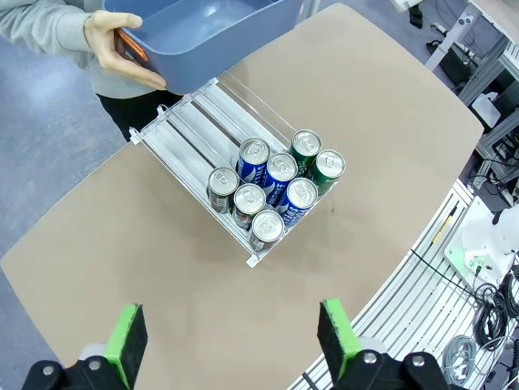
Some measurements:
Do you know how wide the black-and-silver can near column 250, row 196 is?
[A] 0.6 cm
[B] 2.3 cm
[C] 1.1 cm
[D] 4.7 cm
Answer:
D
